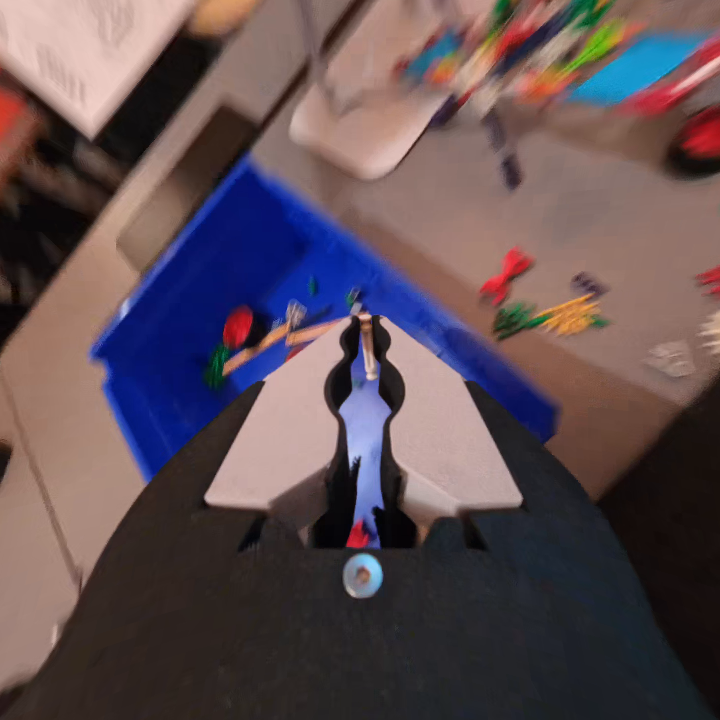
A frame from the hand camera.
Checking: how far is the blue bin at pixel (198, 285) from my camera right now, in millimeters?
294 millimeters
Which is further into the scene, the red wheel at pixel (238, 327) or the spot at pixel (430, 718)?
the red wheel at pixel (238, 327)
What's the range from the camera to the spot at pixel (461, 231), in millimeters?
285 millimeters
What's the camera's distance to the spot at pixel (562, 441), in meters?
0.229 meters
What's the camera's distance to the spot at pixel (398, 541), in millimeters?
248 millimeters
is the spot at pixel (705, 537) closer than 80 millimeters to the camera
no
